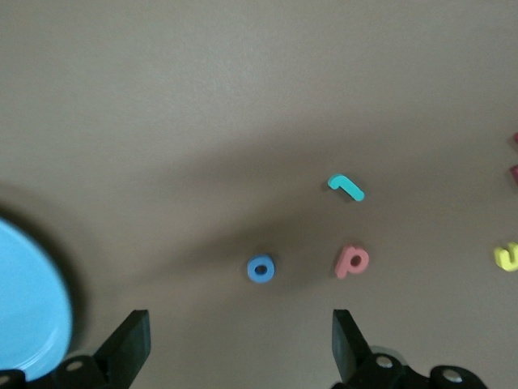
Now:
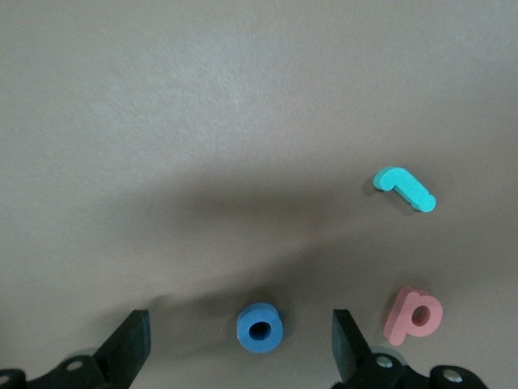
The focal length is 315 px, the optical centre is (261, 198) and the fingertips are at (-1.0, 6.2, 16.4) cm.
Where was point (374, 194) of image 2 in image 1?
[328, 190]
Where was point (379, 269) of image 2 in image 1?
[331, 234]
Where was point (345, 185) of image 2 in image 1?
[310, 185]
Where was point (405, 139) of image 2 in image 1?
[347, 158]
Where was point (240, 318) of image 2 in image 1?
[249, 263]
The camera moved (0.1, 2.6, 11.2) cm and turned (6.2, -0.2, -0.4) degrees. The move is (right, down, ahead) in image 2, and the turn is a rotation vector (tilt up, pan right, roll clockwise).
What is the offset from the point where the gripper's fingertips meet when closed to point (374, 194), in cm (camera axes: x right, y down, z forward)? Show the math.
Match in image 1: (328, 190)
Lens distortion: small
Corrected for the turn = (328, 190) rotated by (-6.2, 0.2, 0.4) degrees = (329, 225)
Disparity in x = 329 - 374 = -45 px
Pixels from centre = 329 - 261 = 68 px
Depth = (focal length * move right - pixels from centre * move ahead) / disparity = (315 * 0.1 - 68 * 11.2) / (-45) = (31.5 - 761.6) / (-45) = -730.1 / (-45) = 16.2 cm
Right of the camera = (x - centre x) * depth / focal length = (374 - 261) * 16.2 / 315 = 5.8 cm
Down from the camera = (y - centre y) * depth / focal length = (194 - 198) * 16.2 / 315 = -0.2 cm
Offset = (right, down, depth) - fingertips = (5.8, -0.2, 16.2) - (-1.0, 6.2, 16.4) = (6.8, -6.4, -0.2) cm
Between the fingers? no
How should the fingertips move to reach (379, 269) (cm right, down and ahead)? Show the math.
Match in image 1: (331, 234)
Lens distortion: small
Corrected for the turn = (331, 234) rotated by (-6.2, 0.2, 0.4) degrees = (333, 270)
Disparity in x = 333 - 379 = -46 px
Pixels from centre = 333 - 261 = 72 px
Depth = (focal length * move right - pixels from centre * move ahead) / disparity = (315 * 0.1 - 72 * 11.2) / (-46) = (31.5 - 806.4) / (-46) = -774.9 / (-46) = 16.8 cm
Right of the camera = (x - centre x) * depth / focal length = (379 - 261) * 16.8 / 315 = 6.3 cm
Down from the camera = (y - centre y) * depth / focal length = (269 - 198) * 16.8 / 315 = 3.8 cm
Offset = (right, down, depth) - fingertips = (6.3, 3.8, 16.8) - (-1.0, 6.2, 16.4) = (7.3, -2.4, 0.4) cm
Between the fingers? no
